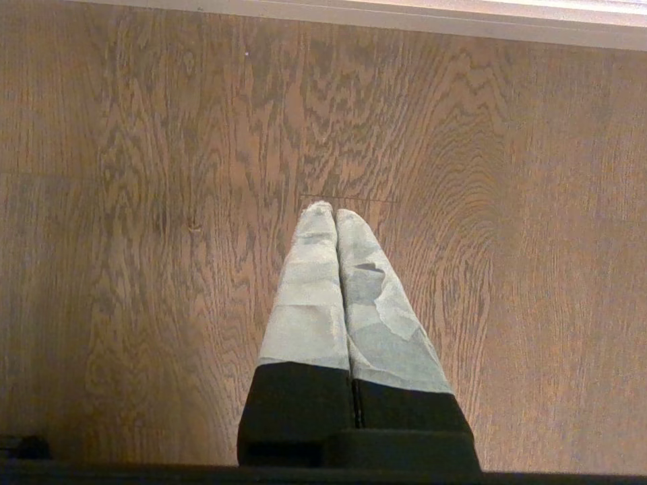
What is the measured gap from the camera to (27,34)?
52.5 centimetres

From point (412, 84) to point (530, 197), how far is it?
216 millimetres

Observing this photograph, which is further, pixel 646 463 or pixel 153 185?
pixel 646 463

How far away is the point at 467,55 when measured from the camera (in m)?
0.577

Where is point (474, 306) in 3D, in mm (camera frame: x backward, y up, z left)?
(-597, -85, -201)

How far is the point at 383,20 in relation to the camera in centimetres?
55.7

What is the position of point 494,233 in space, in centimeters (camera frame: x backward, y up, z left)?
(-59.4, 1.2, -22.5)

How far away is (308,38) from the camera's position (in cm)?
55.8

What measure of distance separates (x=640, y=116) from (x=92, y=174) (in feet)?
2.376

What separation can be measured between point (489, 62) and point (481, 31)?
3.9 cm

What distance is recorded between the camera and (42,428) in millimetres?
549

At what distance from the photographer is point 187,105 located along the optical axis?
0.548 m

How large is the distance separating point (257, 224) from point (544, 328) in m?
0.411

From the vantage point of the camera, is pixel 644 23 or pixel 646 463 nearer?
pixel 644 23

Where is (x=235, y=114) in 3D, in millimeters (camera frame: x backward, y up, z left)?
(-554, 165, 113)

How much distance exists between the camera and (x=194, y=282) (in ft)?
1.836

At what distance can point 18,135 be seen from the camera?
53.0 cm

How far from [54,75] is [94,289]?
0.915 feet

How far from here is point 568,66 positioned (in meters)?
0.591

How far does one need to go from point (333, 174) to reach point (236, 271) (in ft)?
0.586
